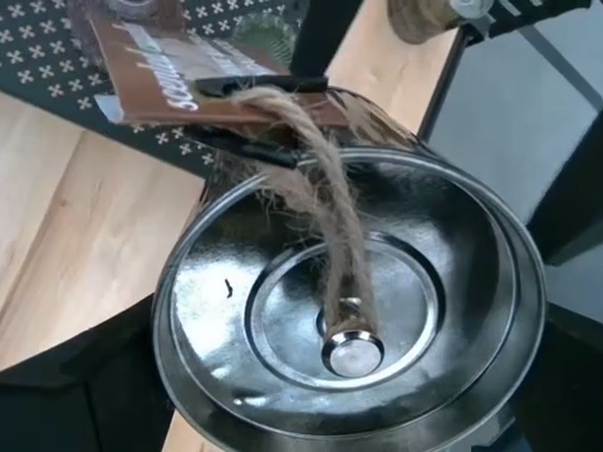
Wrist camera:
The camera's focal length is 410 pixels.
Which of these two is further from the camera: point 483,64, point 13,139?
point 483,64
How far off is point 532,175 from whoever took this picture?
184.0 cm
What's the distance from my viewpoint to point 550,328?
7.9 cm
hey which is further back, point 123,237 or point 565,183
point 123,237
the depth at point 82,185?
36.8 cm
